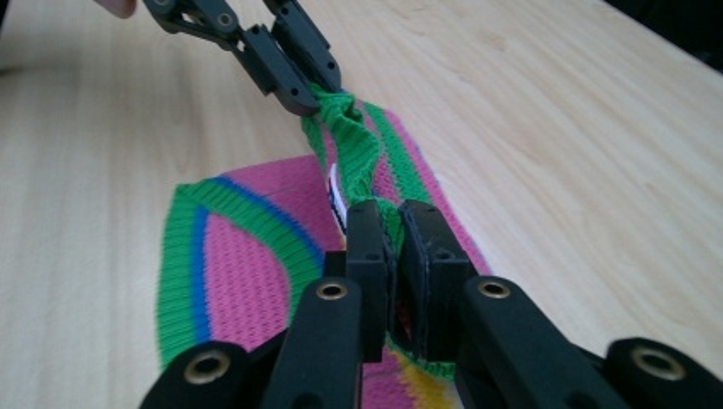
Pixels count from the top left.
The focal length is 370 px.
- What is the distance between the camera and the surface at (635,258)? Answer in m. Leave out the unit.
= 0.217
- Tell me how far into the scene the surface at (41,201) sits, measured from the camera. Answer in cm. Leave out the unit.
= 22.1
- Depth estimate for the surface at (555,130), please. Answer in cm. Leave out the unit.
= 28.4
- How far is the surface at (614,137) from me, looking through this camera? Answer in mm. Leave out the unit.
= 283
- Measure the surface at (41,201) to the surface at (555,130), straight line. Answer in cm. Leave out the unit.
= 35.1
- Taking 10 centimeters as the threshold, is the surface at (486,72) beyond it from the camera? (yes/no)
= Yes
